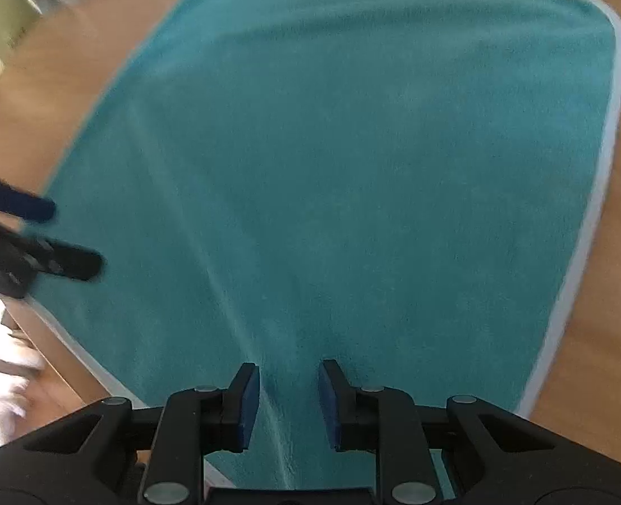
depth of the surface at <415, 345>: 15 centimetres
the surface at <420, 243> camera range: 17 centimetres
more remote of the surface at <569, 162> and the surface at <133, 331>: The surface at <133, 331>
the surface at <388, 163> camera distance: 19 centimetres
